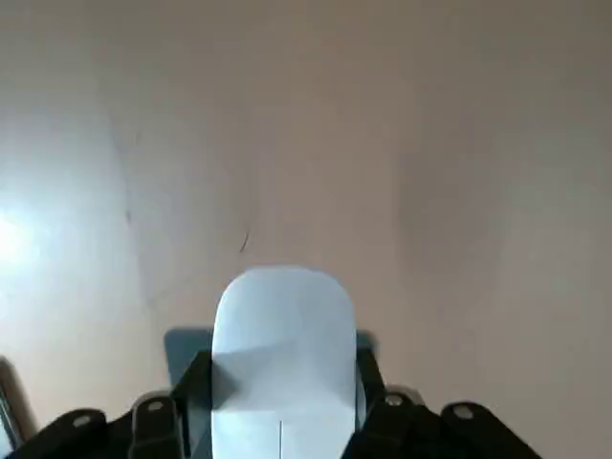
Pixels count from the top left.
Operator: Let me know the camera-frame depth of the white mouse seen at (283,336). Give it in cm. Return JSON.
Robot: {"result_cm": 14.3}
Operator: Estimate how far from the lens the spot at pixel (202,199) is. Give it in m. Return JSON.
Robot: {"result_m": 0.251}
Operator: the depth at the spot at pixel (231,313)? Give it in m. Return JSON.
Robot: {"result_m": 0.144}
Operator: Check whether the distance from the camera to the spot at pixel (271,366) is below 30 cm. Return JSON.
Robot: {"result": true}
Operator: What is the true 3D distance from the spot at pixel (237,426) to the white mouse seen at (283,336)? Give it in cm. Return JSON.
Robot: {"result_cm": 4.1}
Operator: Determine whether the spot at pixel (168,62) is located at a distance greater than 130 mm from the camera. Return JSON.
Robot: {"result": true}
